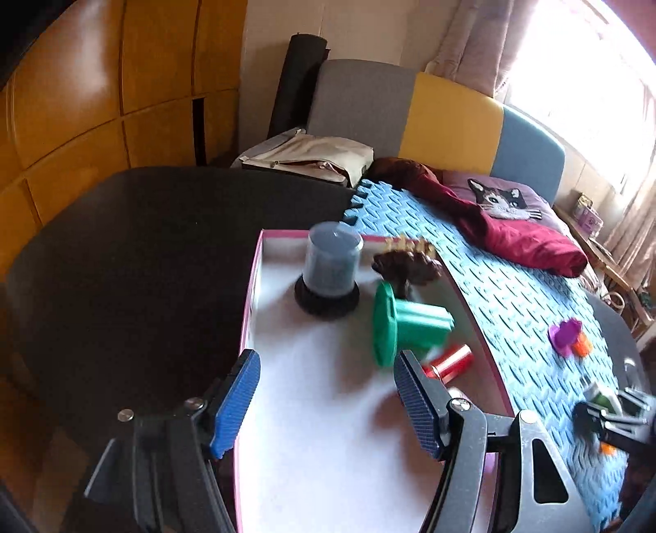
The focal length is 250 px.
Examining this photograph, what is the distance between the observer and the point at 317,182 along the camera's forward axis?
0.445m

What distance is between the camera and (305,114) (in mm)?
878

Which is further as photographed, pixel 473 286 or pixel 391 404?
pixel 473 286

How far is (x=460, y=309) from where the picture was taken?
0.694 ft

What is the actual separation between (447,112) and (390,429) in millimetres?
1021

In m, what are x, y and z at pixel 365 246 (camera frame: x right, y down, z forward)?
(0.041, -0.042, 0.262)

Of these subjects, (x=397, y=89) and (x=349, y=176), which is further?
(x=397, y=89)

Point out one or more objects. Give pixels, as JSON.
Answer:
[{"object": "clear canister", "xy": [332, 263]}]

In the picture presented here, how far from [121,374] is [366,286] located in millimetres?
247

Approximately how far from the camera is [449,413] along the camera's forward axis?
7.0 centimetres

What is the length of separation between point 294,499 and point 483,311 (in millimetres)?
264

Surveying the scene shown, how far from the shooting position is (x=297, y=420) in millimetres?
151

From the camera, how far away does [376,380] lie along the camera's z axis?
0.586 ft

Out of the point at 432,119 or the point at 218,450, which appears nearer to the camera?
the point at 218,450

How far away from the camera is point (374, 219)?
0.349 metres

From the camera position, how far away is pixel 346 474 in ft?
0.419

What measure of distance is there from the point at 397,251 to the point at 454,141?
0.863 metres

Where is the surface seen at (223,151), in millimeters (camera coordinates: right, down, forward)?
(-533, -704, 1094)
